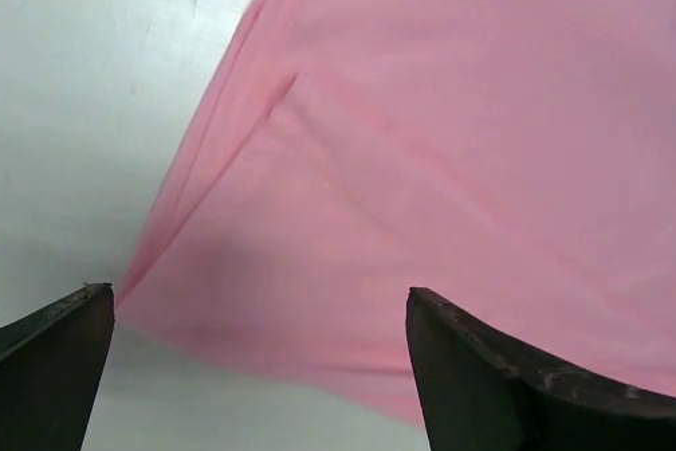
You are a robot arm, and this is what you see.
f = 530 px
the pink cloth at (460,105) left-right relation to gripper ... Right.
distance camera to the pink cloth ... 27.4 centimetres.
